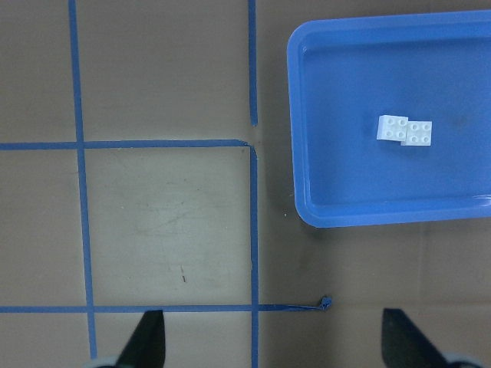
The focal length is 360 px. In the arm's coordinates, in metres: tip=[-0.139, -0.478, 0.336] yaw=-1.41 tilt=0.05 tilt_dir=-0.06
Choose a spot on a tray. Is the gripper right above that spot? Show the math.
Tray: at (420, 67)
Where the gripper would land: (255, 209)
Error right in the image ≈ 0.227 m
Error up in the image ≈ 0.190 m
Image right, in the arm's axes = (cos(yaw), sin(yaw)) = (cos(-1.41), sin(-1.41)) = (0.160, -0.987)
Image up, in the arm's axes = (-sin(yaw), cos(yaw)) = (0.987, 0.160)
Move = error right · image right + error up · image up = 0.227 · (0.160, -0.987) + 0.190 · (0.987, 0.160) = (0.224, -0.194) m
Target = tip + move = (-0.139, -0.478) + (0.224, -0.194) = (0.085, -0.672) m
Length of the move = √(0.224² + (-0.194)²) = 0.296 m
Lined up (within 0.02 m)? 0.296 ≥ 0.02, so no
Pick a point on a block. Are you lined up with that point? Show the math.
Block: at (393, 126)
Where the gripper would land: (255, 209)
Error right in the image ≈ 0.184 m
Error up in the image ≈ 0.109 m
Image right, in the arm's axes = (cos(yaw), sin(yaw)) = (cos(-1.41), sin(-1.41)) = (0.160, -0.987)
Image up, in the arm's axes = (-sin(yaw), cos(yaw)) = (0.987, 0.160)
Move = error right · image right + error up · image up = 0.184 · (0.160, -0.987) + 0.109 · (0.987, 0.160) = (0.137, -0.164) m
Target = tip + move = (-0.139, -0.478) + (0.137, -0.164) = (-0.002, -0.642) m
Length of the move = √(0.137² + (-0.164)²) = 0.214 m
Lined up (within 0.02 m)? 0.214 ≥ 0.02, so no
